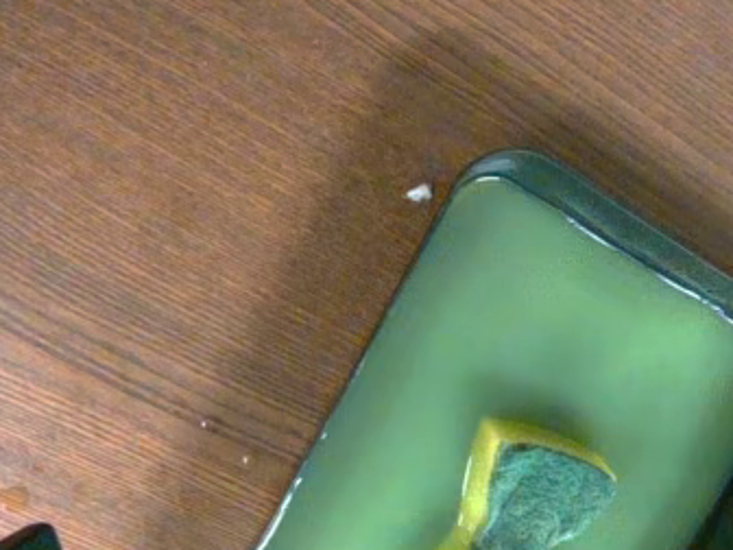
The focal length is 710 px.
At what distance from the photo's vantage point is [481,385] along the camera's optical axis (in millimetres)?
290

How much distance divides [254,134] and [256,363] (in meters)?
0.090

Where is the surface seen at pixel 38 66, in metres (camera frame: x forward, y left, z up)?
(0.272, 0.120, 0.076)

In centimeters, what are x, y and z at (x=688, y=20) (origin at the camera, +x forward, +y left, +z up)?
(29.1, -13.5, 10.7)

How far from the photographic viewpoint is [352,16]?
0.280m

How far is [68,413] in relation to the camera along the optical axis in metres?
0.281

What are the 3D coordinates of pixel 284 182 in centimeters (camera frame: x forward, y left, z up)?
(28.2, 3.1, 3.6)

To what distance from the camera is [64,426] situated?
0.281m

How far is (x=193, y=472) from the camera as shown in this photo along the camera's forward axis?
287 mm

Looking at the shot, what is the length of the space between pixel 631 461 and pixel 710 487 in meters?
0.040

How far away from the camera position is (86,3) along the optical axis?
27.2 cm

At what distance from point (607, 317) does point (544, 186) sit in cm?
6.4

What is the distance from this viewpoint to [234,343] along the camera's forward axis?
0.933ft

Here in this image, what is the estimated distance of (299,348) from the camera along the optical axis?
287 mm

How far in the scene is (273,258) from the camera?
283 millimetres

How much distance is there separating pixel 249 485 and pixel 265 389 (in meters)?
0.040

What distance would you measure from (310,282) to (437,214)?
57 millimetres

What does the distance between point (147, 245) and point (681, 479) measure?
24.6 centimetres
